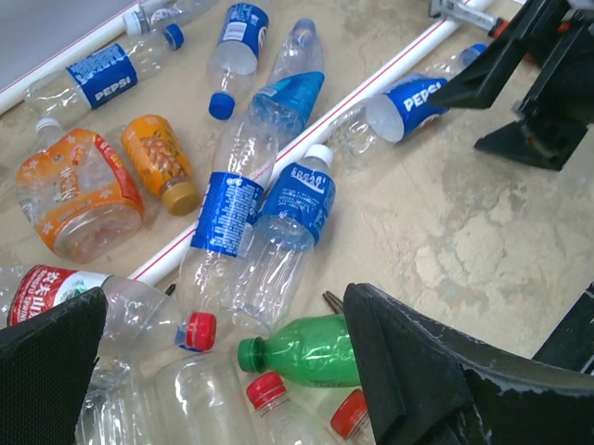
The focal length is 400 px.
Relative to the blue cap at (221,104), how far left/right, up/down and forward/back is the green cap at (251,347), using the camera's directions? 1.4 inches right; 10.1 inches down; 4.6 inches back
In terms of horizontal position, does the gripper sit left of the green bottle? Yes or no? Yes
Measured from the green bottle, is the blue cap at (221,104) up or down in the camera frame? Up
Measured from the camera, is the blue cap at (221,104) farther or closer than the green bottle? Farther
